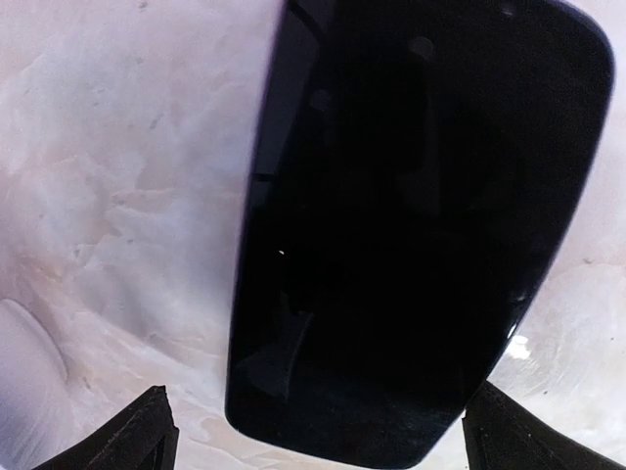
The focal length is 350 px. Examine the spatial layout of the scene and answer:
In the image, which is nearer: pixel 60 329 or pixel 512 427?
pixel 512 427

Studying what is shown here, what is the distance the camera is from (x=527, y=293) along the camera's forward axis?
0.259ft

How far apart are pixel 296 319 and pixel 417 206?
4.4cm

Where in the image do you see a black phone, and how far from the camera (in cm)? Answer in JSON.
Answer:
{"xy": [411, 225], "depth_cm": 7.7}

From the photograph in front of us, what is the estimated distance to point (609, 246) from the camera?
71mm

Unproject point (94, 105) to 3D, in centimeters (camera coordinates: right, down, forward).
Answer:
(-6.1, -3.6, 7.8)

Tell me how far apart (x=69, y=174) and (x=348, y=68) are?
0.285 feet

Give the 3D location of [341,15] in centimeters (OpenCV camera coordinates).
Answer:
(0.6, -4.6, 6.2)

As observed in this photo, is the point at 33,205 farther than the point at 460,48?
Yes

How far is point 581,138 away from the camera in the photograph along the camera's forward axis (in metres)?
0.062

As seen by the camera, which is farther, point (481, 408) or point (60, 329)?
point (60, 329)

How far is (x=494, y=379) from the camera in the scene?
92 millimetres

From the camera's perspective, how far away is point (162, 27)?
0.069 m

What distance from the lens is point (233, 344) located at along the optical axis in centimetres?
9.9

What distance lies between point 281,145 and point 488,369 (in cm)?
8.6

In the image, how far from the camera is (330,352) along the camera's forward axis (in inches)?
3.71

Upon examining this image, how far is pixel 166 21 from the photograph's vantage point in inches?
2.67
